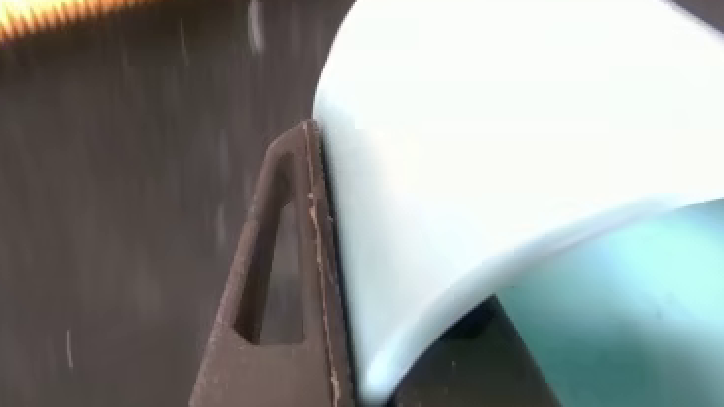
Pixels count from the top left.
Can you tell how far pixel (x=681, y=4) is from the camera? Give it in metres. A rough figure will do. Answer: 0.31
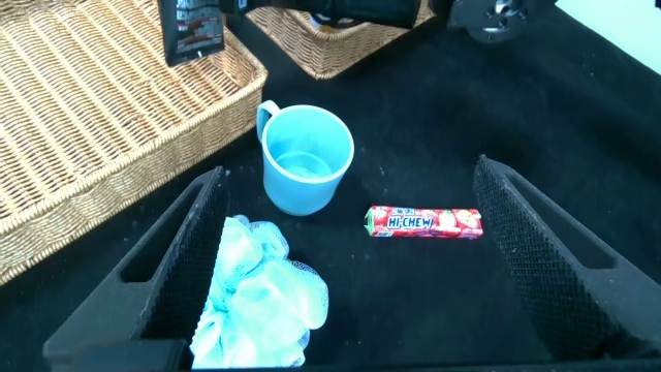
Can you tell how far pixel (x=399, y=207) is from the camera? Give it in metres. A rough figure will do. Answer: 0.38
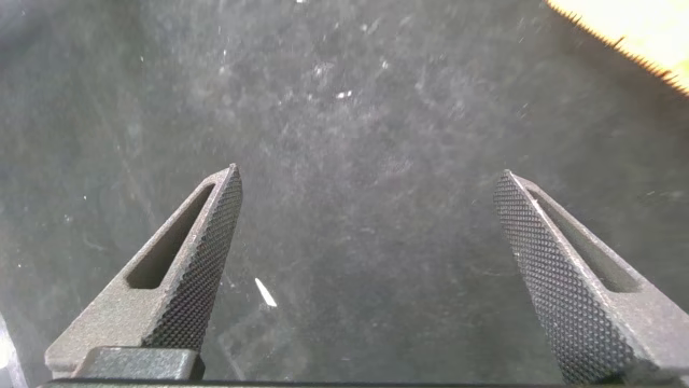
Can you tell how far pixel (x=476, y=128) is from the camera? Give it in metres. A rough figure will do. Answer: 0.22
